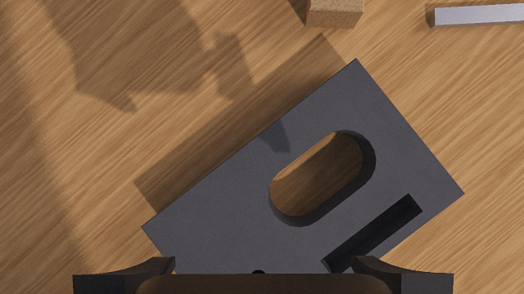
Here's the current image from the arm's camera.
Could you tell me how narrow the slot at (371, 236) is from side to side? about 12 mm
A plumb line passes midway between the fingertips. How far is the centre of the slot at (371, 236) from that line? about 54 mm
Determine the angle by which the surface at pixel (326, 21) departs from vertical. about 0 deg
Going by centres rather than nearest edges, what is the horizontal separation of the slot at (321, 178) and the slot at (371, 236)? about 39 mm
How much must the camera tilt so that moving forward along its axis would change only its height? about 3 deg
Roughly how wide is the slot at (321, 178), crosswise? about 32 mm
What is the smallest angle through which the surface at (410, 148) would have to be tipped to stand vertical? about 90 deg
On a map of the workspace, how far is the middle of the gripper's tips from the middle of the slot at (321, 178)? about 38 mm
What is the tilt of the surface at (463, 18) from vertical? about 90 deg
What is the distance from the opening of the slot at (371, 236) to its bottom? about 22 mm
